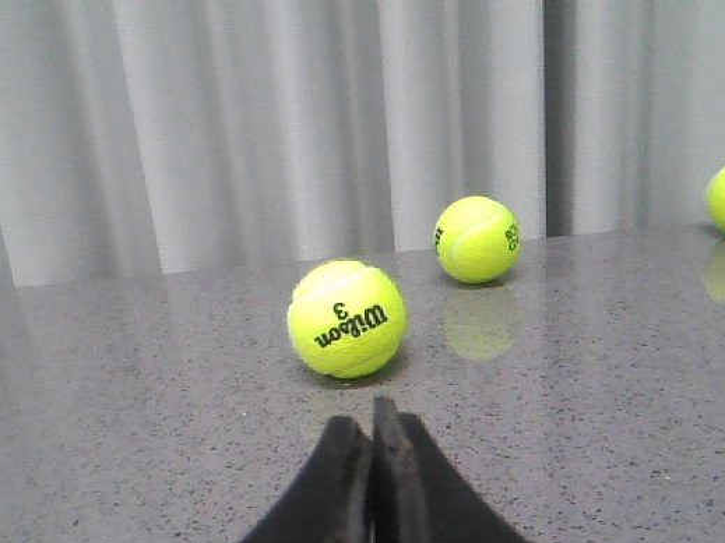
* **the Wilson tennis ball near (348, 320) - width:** 6.7cm.
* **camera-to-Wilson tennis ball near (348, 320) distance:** 36.5cm.
